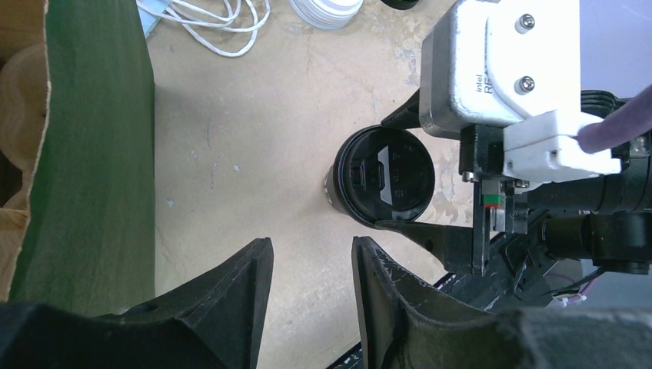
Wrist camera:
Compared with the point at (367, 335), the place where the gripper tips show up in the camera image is higher.
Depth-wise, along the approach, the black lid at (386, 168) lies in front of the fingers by 11.5 cm.
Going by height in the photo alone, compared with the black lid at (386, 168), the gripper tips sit lower.
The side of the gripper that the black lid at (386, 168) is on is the right.
